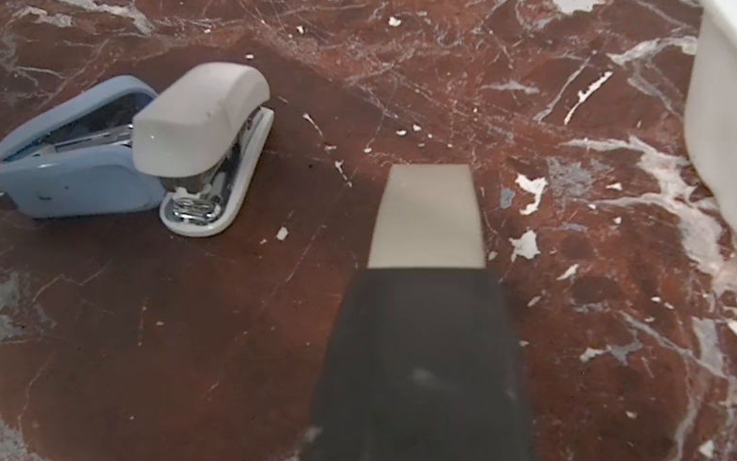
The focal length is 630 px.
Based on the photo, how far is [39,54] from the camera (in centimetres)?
31.2

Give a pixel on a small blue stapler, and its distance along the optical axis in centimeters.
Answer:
(75, 170), 22.5 centimeters

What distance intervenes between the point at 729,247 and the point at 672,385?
5.1 cm

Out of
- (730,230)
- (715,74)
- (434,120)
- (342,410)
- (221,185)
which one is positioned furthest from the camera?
(434,120)

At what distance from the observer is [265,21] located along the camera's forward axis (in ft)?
0.983

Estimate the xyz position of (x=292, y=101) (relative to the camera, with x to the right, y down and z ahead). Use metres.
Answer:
(-0.030, -0.048, 0.263)

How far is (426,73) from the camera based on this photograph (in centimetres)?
26.1

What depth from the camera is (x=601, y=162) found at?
219mm

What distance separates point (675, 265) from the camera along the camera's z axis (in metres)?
0.190

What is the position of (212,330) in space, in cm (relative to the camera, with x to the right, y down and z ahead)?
(-4.9, 3.1, 20.4)

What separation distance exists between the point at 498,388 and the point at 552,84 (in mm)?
191

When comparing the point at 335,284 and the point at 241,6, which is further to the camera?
the point at 241,6

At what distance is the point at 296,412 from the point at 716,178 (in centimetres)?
14.3

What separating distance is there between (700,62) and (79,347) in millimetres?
207

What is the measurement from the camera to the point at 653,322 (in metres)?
0.180

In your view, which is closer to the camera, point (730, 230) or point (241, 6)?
point (730, 230)

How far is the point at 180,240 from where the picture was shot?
0.228m

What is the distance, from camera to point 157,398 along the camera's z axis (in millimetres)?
192
